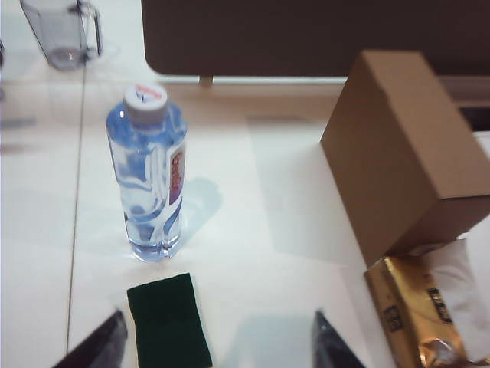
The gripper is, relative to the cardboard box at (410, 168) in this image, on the left.
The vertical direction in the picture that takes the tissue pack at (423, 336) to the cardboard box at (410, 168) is up.
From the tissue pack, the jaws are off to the left as seen in the photo.
